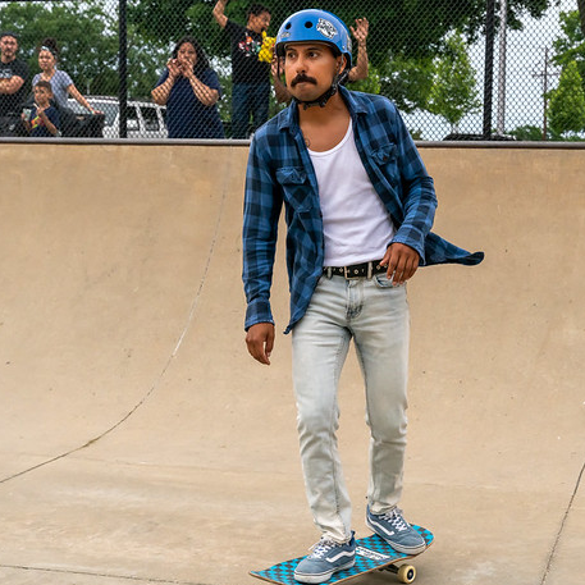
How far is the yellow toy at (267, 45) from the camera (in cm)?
839.1
